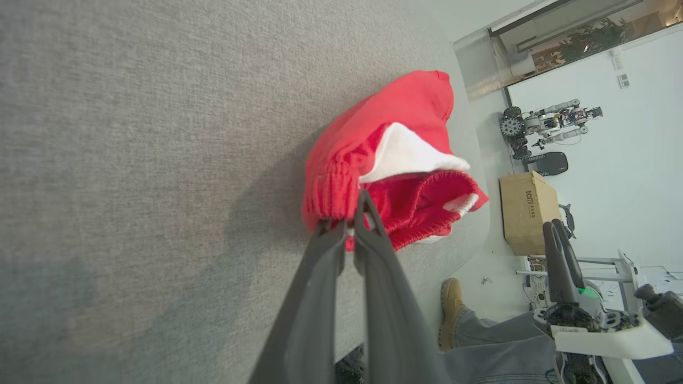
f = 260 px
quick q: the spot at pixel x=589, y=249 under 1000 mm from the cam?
no

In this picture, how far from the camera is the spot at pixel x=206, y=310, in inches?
Approximately 4.9 in.

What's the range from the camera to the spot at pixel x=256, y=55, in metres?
Maybe 0.154 m.

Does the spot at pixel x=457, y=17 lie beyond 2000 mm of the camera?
no

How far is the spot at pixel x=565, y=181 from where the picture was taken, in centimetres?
Around 309.6 cm.

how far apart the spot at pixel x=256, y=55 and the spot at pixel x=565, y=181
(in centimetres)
That's roughly 403.9 cm.

